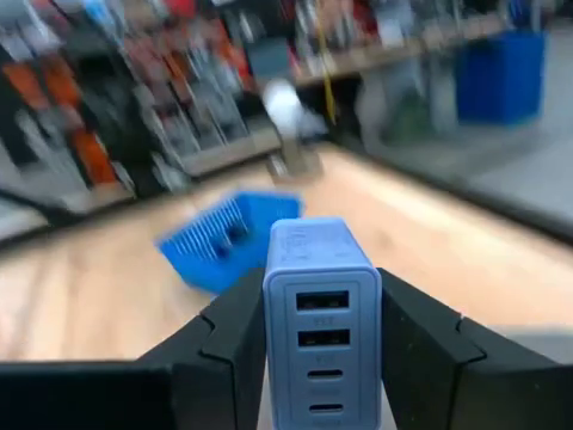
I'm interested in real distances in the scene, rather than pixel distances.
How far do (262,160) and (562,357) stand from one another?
0.62 metres

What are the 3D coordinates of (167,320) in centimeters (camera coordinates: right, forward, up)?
(-12.6, 40.6, -11.2)

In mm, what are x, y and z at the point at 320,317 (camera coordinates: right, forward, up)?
(7, 85, -22)

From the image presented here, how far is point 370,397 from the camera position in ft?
0.29

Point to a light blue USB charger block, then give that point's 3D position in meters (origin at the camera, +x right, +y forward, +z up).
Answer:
(322, 317), at (0.008, 0.085, -0.022)

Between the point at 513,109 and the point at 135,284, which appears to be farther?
the point at 513,109

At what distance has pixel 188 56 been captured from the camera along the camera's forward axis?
6.730 ft

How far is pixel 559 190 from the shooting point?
1912mm

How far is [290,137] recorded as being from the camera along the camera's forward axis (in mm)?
658

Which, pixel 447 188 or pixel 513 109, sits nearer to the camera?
pixel 447 188

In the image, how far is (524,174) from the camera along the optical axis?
212.2 centimetres

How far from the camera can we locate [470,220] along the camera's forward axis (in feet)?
1.50

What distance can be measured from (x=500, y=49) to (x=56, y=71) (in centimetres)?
271.4

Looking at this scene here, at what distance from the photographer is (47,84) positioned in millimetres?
2052

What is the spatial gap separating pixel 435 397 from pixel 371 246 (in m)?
0.39

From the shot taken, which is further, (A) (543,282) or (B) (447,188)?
(B) (447,188)

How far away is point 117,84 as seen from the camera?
0.50 m

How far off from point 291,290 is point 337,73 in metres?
2.29
